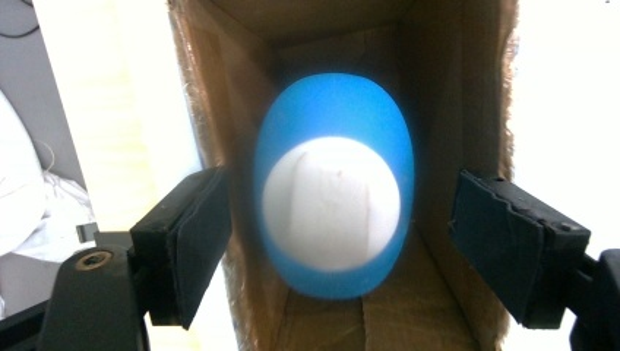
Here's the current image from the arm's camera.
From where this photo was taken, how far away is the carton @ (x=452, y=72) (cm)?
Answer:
13.5 cm
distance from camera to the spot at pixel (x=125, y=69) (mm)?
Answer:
279 mm
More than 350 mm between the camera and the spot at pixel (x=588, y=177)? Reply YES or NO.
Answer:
NO
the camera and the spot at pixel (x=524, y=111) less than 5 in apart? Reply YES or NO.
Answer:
NO
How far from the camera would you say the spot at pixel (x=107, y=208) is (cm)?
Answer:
31.6 cm
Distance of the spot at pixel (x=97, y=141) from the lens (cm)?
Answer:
30.1 cm
